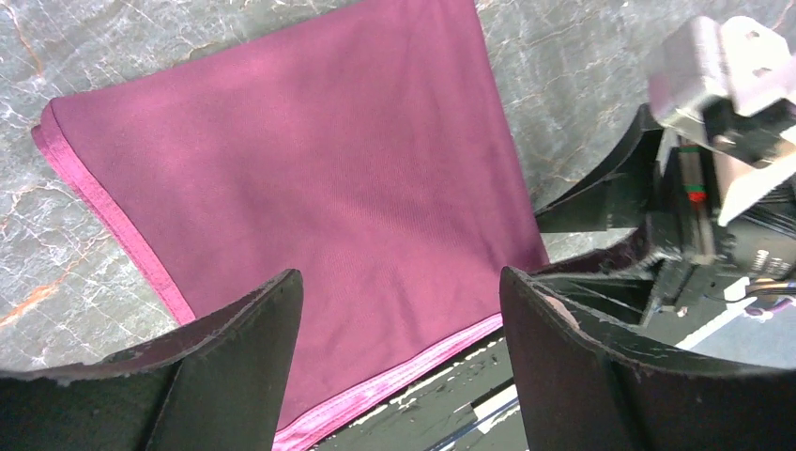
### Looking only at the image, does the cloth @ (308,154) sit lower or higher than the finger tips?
Higher.

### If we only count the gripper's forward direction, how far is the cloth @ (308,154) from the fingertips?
11 cm.

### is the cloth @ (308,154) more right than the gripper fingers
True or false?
False

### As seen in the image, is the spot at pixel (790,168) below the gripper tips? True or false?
False.

